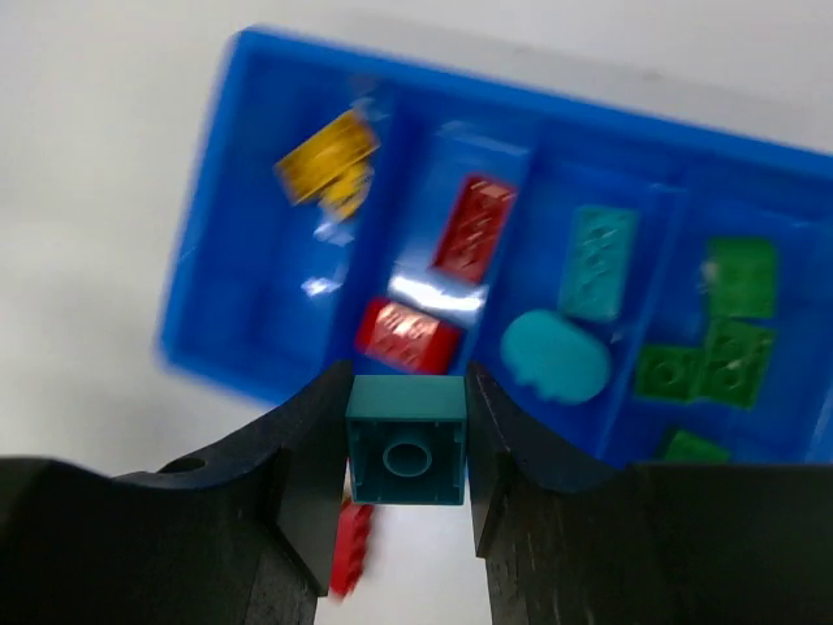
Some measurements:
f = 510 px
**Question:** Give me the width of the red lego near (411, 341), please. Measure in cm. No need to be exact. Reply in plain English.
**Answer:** The red lego near (411, 341) measures 4 cm across.

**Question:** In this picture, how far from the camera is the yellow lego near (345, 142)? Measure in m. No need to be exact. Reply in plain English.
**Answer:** The yellow lego near (345, 142) is at a depth of 0.33 m.

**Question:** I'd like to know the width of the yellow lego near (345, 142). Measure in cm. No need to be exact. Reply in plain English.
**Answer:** Measured across, the yellow lego near (345, 142) comes to 3 cm.

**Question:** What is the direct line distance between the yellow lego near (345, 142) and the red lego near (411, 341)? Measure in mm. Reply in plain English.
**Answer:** From the yellow lego near (345, 142) to the red lego near (411, 341) it is 136 mm.

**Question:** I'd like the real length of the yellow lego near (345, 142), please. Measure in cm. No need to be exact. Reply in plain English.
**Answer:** Judging from the image, the yellow lego near (345, 142) is about 7 cm long.

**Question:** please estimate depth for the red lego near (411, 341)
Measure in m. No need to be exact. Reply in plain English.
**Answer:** From the lens, the red lego near (411, 341) is about 0.31 m away.

